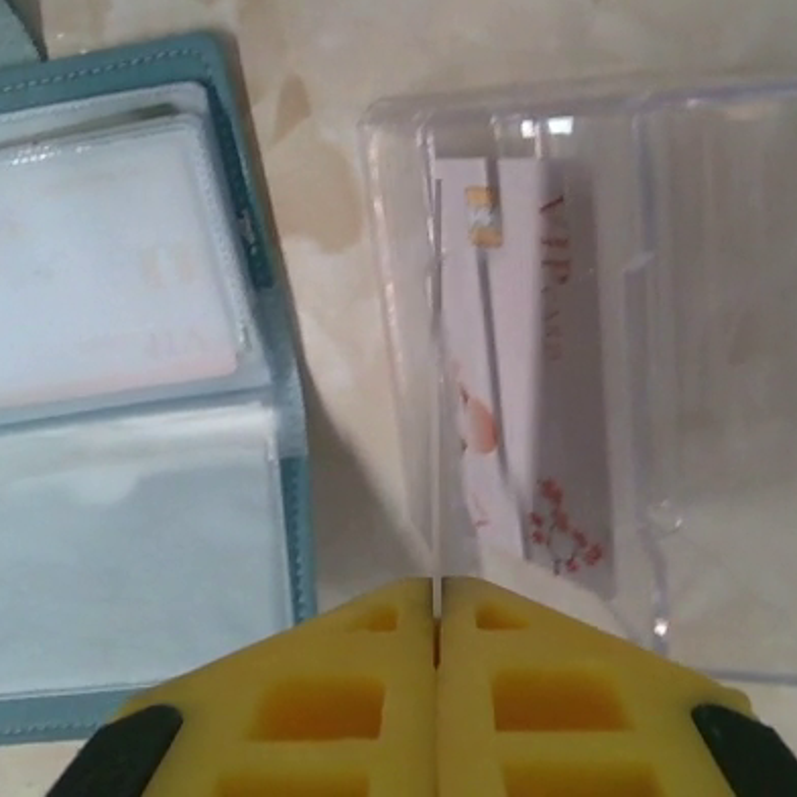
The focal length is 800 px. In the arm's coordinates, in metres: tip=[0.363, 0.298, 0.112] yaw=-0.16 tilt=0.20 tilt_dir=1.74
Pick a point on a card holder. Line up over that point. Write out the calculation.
Card holder: pixel (70, 391)
Where the gripper would land: (464, 359)
Offset right in the picture ~ -0.092 m
Offset up in the picture ~ -0.006 m
Picture right, in the arm's axes = (cos(yaw), sin(yaw)) = (cos(-0.16), sin(-0.16)) = (0.987, -0.159)
Picture up, in the arm's axes = (-sin(yaw), cos(yaw)) = (0.159, 0.987)
Move = offset right * picture right + offset up * picture up = -0.092 * (0.987, -0.159) + (-0.006) * (0.159, 0.987) = (-0.092, 0.009) m
New position = tip + move = (0.363, 0.298) + (-0.092, 0.009) = (0.271, 0.307) m
Length of the move = sqrt((-0.092)**2 + 0.009**2) = 0.092 m
Lined up before moving (within 0.02 m)? 0.092 >= 0.02, so no
